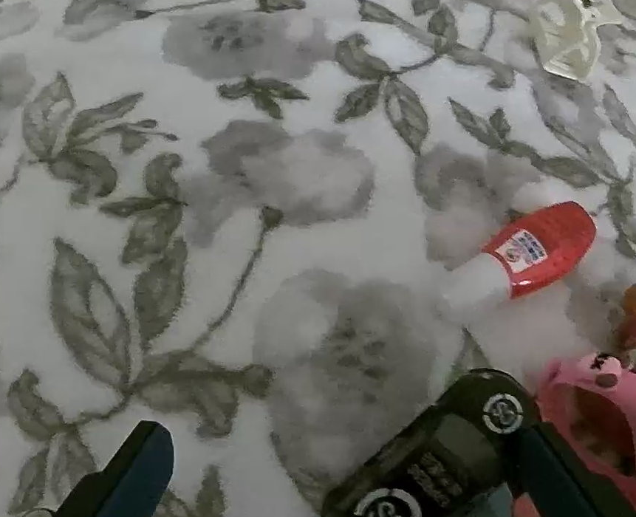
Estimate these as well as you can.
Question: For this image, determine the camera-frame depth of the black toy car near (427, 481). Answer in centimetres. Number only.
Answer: 11.1

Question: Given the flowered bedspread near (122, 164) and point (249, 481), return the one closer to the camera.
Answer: point (249, 481)

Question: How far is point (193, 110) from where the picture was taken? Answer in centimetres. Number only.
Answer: 17.7

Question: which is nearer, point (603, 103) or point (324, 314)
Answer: point (324, 314)

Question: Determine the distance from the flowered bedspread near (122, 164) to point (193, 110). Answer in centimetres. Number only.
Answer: 3.7

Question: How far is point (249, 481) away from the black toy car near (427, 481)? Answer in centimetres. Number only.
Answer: 5.7

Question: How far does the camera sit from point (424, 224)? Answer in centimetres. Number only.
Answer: 17.1

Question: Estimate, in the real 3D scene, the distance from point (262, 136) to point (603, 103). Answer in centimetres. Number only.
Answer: 19.4

